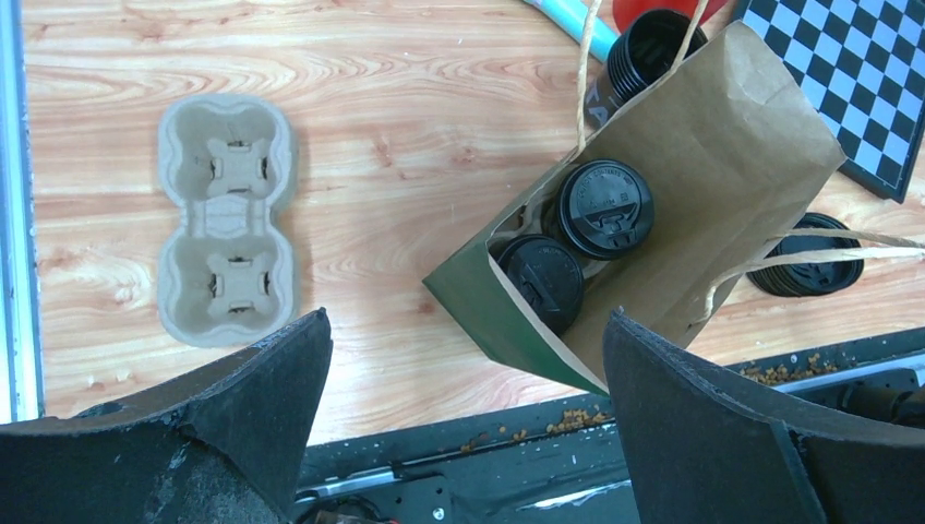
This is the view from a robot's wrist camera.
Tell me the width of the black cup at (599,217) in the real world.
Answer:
8.6 cm.
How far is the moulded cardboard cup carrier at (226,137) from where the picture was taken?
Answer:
42.9 cm.
